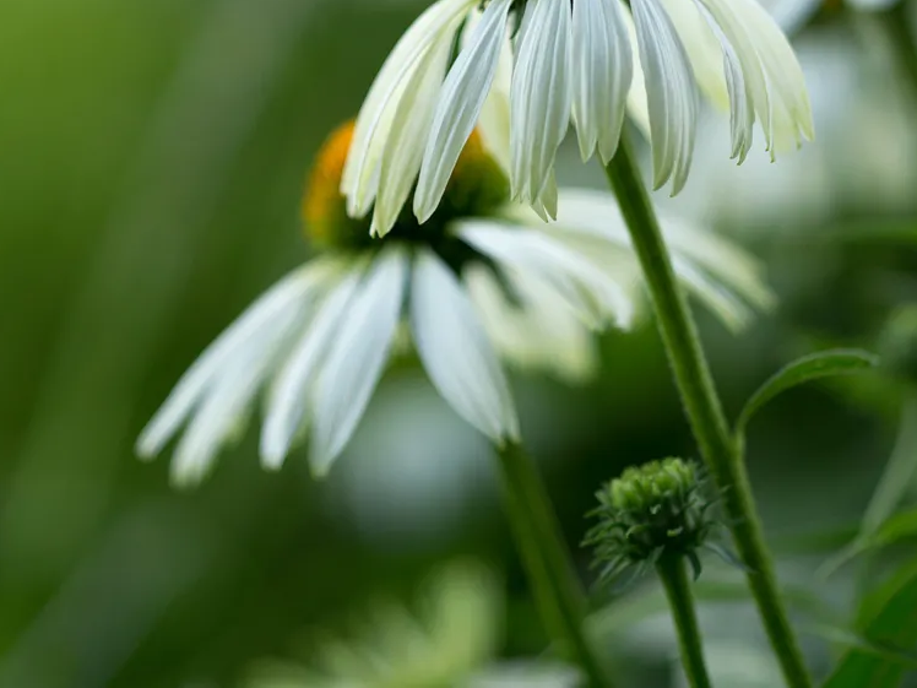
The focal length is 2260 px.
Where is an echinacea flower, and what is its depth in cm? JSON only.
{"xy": [427, 310], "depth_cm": 31.6}
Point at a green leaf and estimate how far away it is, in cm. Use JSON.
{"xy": [806, 374], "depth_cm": 27.8}
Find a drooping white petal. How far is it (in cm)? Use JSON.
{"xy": [541, 93], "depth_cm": 27.9}
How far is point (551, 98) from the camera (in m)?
0.278
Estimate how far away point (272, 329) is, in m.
0.330
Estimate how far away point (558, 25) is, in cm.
28.5
